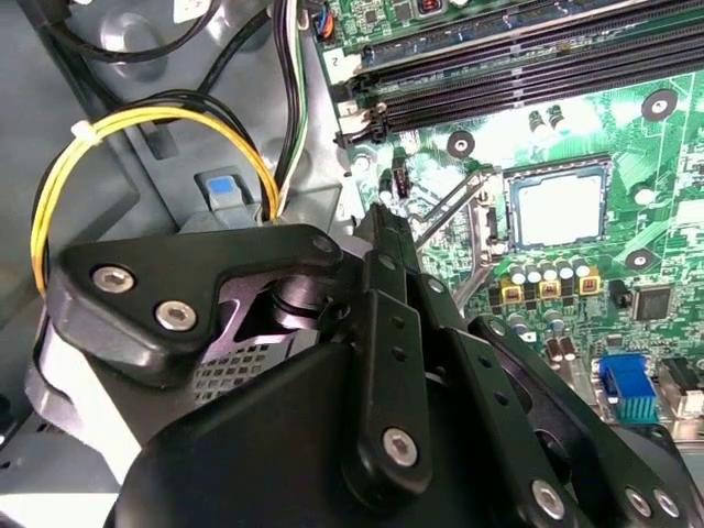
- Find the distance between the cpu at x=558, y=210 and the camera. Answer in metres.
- roughly 0.192 metres
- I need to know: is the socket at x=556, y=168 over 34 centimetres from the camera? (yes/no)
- no
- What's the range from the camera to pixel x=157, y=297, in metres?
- roughly 0.073 metres
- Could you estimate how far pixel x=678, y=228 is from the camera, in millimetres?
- roughly 196 millimetres
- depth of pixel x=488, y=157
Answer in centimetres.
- roughly 18.9 centimetres
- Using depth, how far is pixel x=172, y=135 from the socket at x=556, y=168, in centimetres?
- roughly 17.9 centimetres
